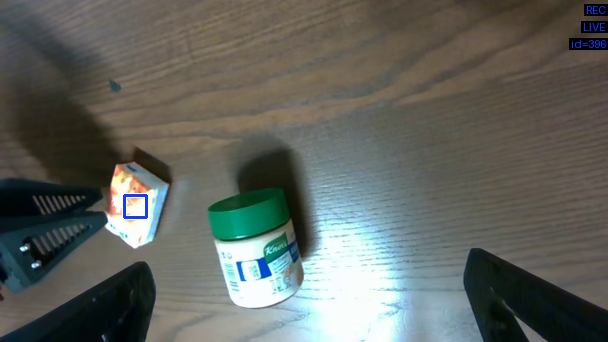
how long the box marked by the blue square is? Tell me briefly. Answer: About 76 millimeters.
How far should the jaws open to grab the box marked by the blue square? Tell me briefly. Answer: Around 54 millimeters, I'd say.
